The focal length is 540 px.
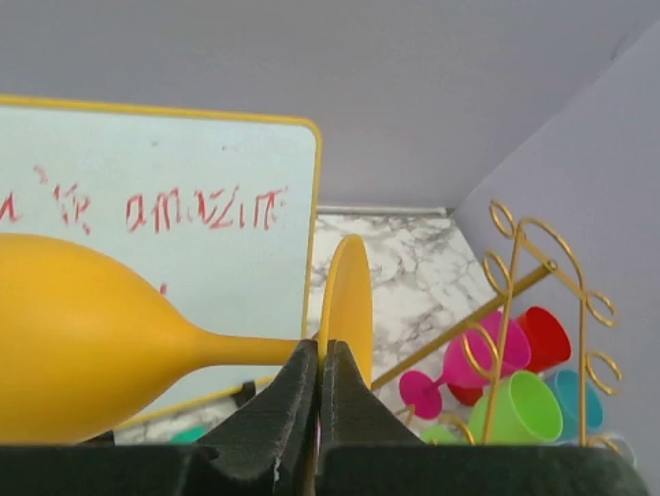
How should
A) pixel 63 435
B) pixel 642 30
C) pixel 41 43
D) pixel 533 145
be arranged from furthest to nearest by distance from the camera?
pixel 533 145
pixel 642 30
pixel 41 43
pixel 63 435

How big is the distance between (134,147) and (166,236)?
79 millimetres

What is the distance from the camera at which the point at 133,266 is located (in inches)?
18.00

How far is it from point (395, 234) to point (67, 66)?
0.578 m

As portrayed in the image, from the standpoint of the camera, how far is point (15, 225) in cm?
39.2

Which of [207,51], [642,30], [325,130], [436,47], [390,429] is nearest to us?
[390,429]

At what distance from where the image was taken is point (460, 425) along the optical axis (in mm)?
693

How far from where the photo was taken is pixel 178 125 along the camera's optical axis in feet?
1.483

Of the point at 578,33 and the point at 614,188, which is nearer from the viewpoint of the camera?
the point at 578,33

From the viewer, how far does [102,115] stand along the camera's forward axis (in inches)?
16.22

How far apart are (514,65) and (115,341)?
29.42 inches

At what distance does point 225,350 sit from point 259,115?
36.2cm

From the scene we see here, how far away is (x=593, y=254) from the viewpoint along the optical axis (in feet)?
2.938

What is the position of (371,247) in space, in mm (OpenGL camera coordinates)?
(69, 0, -881)

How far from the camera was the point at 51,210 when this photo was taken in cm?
40.4

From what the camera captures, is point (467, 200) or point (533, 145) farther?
point (467, 200)

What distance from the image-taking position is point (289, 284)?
57.2 centimetres

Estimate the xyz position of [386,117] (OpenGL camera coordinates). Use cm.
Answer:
(8.0, 18.2, -76.2)

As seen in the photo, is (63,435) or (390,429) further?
(63,435)

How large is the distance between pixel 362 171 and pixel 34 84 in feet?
1.560

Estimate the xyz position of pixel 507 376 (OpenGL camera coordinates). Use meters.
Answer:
(0.203, -0.146, -0.597)

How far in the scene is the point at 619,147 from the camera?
861 mm

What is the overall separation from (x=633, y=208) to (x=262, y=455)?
0.925 meters
